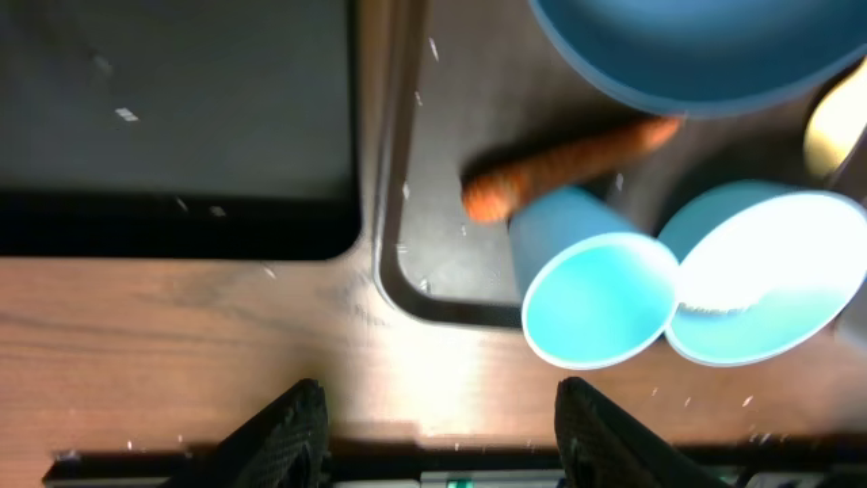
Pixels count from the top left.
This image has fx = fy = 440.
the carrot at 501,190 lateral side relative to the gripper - right
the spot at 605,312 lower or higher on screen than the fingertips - higher
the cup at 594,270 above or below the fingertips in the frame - above
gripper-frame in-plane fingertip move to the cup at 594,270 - right: 9 centimetres, down: 5 centimetres
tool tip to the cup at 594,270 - 18 centimetres
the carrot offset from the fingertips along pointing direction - 16 centimetres
